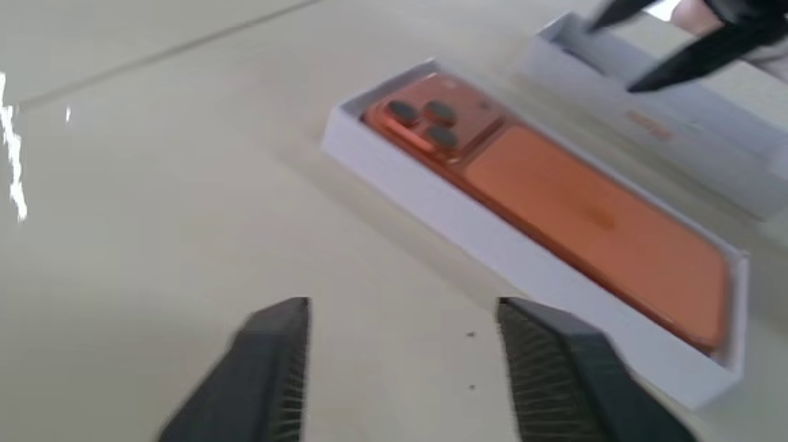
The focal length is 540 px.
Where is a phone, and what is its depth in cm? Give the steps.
Location: (608, 232)
Edges: (399, 92), (726, 310)
Span in the image = √((726 - 399)² + (310 - 92)²) = 393 px
Actual span ≈ 16.2 cm
Depth = focal length · actual span / span in the image = 540 · 16.2 / 393 = 22.3 cm
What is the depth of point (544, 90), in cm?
35.8
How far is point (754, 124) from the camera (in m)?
0.40
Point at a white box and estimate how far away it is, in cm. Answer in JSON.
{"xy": [693, 377], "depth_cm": 19.3}
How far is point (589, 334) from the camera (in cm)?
7.8
